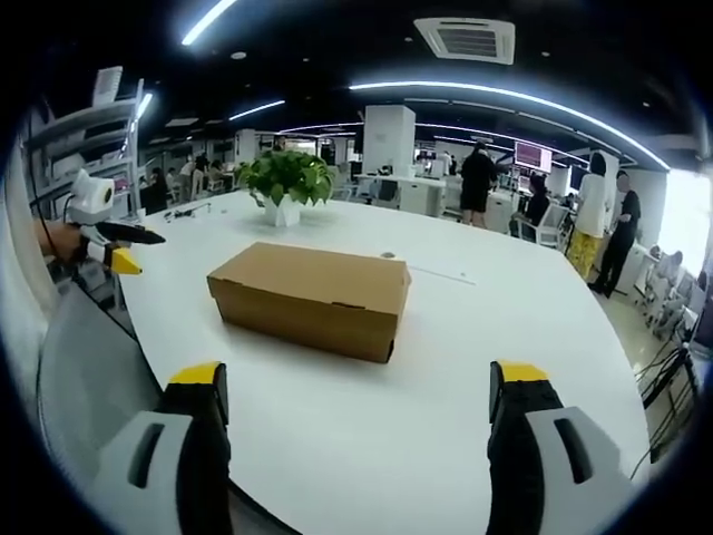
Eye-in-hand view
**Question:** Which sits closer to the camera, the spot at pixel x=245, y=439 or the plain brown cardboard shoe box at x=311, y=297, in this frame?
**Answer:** the spot at pixel x=245, y=439

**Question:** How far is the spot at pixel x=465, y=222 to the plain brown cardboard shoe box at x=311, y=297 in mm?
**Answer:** 2830 mm

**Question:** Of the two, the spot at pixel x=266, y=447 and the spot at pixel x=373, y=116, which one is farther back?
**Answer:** the spot at pixel x=373, y=116

